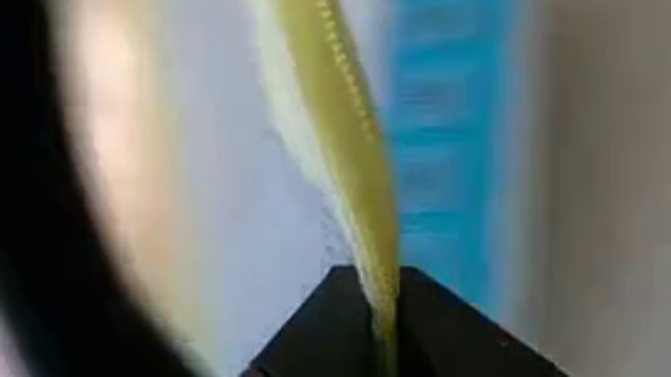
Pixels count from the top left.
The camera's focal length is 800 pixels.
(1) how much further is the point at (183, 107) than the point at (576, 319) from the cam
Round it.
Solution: About 0.10 meters
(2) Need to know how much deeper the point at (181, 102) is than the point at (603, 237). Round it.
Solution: About 0.10 meters
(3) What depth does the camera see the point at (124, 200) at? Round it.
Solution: About 0.36 meters
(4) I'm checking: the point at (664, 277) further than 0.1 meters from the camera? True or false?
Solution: True
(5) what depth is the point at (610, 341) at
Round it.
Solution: About 0.24 meters
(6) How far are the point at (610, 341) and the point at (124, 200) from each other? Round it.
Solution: About 0.21 meters
